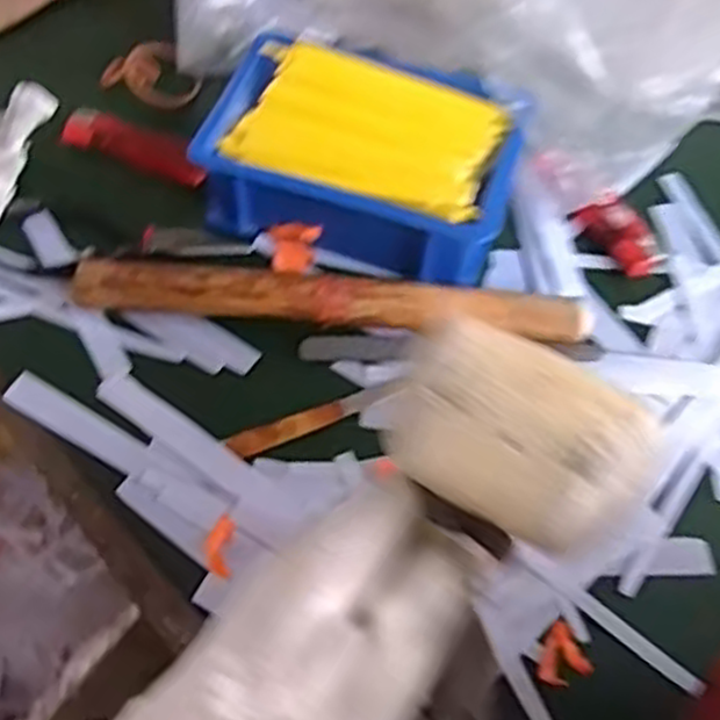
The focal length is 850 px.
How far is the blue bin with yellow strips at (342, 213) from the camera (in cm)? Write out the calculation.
Endpoints: (200, 124), (511, 196)
Physical size ≈ 15.7 cm
Apparent size = √((511 − 200)² + (196 − 124)²) = 319 px
Depth = focal length × physical size / apparent size = 850 × 15.7 / 319 = 41.8 cm
